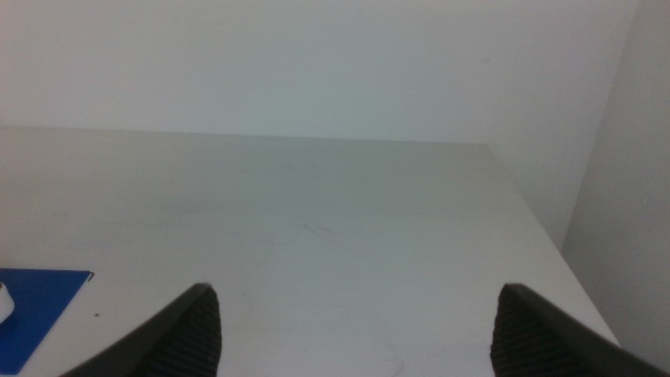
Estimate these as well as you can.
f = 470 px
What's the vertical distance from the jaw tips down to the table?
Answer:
168 mm
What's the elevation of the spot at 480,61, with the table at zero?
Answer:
117 mm
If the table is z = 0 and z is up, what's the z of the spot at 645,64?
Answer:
136 mm
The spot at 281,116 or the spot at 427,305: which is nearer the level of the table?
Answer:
the spot at 427,305
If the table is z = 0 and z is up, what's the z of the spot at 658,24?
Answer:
182 mm
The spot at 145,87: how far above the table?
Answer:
61 mm
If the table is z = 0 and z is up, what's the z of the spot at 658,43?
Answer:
162 mm
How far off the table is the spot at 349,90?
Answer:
71 mm
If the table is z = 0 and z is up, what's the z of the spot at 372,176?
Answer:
0 mm
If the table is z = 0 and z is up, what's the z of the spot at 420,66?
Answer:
107 mm
